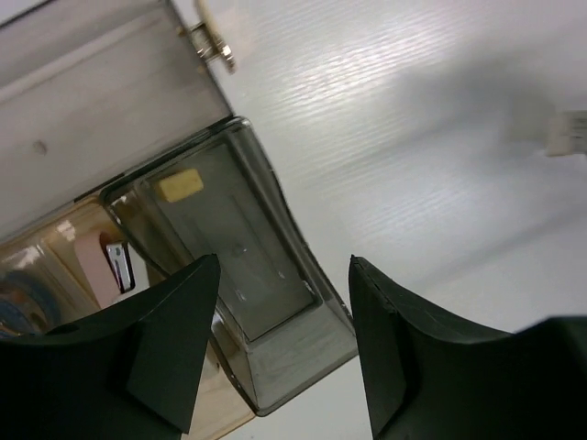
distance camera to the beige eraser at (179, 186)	20.3 cm.
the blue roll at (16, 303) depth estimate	20.3 cm.
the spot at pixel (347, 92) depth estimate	24.4 cm.
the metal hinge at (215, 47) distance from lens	18.1 cm.
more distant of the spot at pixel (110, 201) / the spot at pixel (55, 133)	The spot at pixel (55, 133).
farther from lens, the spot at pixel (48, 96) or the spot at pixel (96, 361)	The spot at pixel (48, 96).
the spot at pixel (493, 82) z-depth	26.2 cm.
